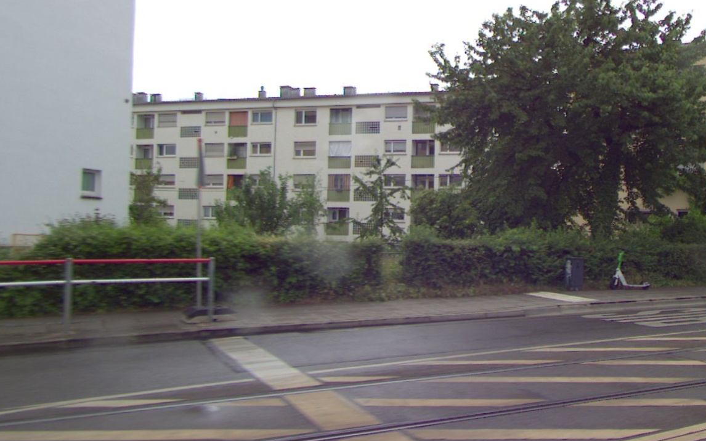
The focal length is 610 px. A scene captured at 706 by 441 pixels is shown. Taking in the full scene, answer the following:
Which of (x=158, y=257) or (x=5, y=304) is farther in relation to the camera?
(x=158, y=257)

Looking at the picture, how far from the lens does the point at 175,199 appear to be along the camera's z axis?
192ft

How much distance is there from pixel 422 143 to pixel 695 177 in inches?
1264

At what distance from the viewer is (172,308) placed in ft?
35.8

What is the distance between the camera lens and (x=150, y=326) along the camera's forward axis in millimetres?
9686

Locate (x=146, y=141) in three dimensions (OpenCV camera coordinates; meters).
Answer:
(-19.56, -7.27, 60.91)

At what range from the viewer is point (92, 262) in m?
11.7

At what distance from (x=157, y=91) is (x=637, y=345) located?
6416 centimetres

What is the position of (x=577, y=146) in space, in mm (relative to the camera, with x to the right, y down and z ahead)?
(7273, -2306, 18969)

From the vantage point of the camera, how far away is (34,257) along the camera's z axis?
11.4m

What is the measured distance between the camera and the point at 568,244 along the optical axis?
16757 millimetres

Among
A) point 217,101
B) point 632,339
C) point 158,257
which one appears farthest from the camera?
point 217,101

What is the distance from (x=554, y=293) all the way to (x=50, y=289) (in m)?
10.3

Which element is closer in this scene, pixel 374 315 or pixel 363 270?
pixel 374 315

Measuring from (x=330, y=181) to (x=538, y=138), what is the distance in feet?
115

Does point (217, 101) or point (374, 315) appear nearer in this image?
point (374, 315)

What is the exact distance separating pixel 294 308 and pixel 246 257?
6.73 ft

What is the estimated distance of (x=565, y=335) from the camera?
8.72 meters

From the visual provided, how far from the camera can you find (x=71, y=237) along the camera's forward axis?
37.8 ft

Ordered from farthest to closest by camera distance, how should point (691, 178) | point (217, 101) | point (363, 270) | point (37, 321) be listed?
point (217, 101) → point (691, 178) → point (363, 270) → point (37, 321)

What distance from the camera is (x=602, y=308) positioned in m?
12.4

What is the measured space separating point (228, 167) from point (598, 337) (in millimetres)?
50831

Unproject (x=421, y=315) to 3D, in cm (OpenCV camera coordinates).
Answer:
(130, 172, 1140)
